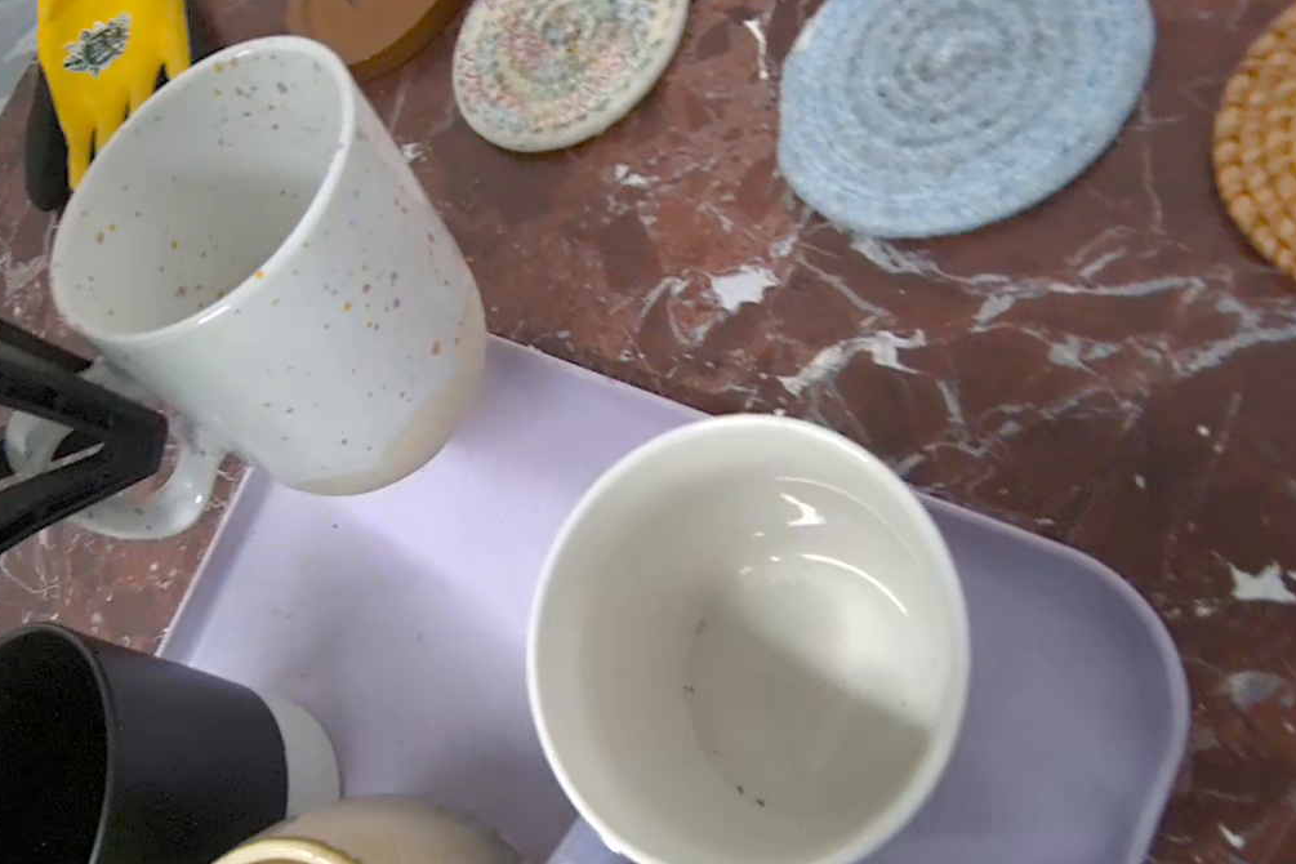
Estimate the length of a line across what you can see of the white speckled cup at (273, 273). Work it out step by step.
True size: about 9.6 cm
Edge pixels: (65, 319), (450, 235)
Size in the image = sqrt((450 - 65)^2 + (319 - 235)^2) = 394 px
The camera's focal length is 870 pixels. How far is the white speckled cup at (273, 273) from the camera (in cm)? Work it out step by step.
Depth = focal length * true size / size in the image = 870 * 9.6 / 394 = 21.2 cm
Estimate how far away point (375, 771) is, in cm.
30.1
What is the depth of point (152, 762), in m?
0.228
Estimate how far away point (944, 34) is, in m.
0.279
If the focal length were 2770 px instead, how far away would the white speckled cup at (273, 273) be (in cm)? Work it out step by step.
Depth = focal length * true size / size in the image = 2770 * 9.6 / 394 = 67.5 cm
